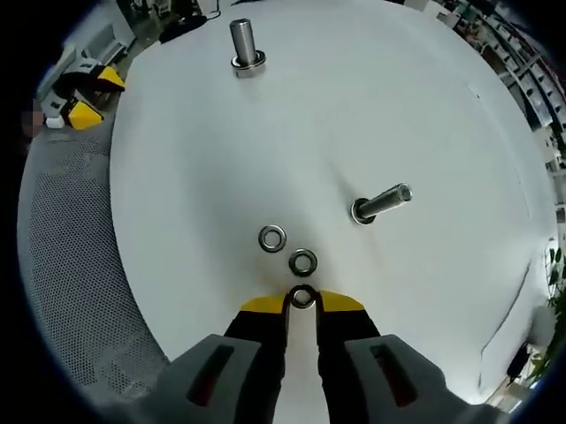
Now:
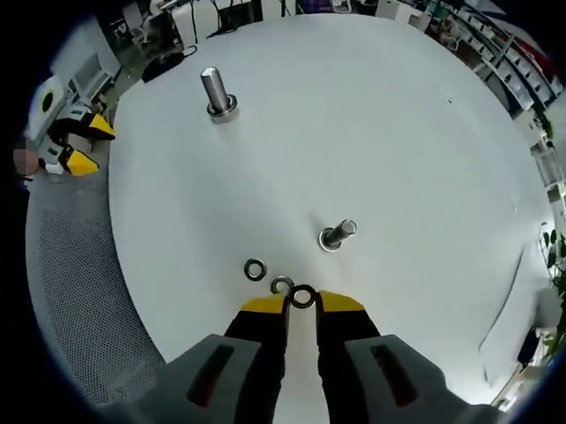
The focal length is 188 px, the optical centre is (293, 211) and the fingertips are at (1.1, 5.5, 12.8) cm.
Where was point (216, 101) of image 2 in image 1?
[243, 53]
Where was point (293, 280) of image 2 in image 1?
[316, 254]
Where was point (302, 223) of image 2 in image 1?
[330, 191]
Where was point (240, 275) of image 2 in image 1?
[253, 244]
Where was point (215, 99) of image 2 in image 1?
[242, 51]
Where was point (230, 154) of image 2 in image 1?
[253, 108]
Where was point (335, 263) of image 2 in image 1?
[364, 241]
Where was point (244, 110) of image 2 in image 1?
[271, 69]
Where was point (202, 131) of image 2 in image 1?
[224, 84]
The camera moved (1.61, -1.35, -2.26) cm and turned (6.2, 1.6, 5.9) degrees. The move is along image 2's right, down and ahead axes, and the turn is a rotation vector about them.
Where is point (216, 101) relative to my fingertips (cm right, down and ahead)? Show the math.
In image 1: (243, 53)
Lens distortion: too large to triangulate
Estimated depth ≈ 16.4 cm
Right of the camera ≈ -8.3 cm
Down from the camera ≈ -11.9 cm
Offset = (right, down, depth) − fingertips = (-8.3, -11.9, 16.4) − (1.1, 5.5, 12.8) = (-9.4, -17.4, 3.6) cm
If I closed now, would that point be between the fingertips? no
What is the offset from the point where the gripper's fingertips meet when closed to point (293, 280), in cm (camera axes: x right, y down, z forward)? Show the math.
In image 1: (316, 254)
Lens distortion: small
Without the rotation = (316, 254) rotated by (-6.2, -1.6, -5.9) degrees = (317, 273)
Disparity in x = 317 − 293 = 24 px
Pixels from centre = 317 − 293 = 24 px
Depth = (focal length × move right − pixels from centre × move ahead) ÷ disparity = (188 × 1.61 − 24 × (-2.26)) ÷ 24 = (302.68 − (-54.24)) ÷ 24 = 356.92 ÷ 24 = 14.9 cm
Right of the camera ≈ 0.0 cm
Down from the camera ≈ 5.8 cm
Offset = (right, down, depth) − fingertips = (0.0, 5.8, 14.9) − (1.1, 5.5, 12.8) = (-1.1, 0.3, 2.1) cm
If I closed now, would that point be between the fingertips? no
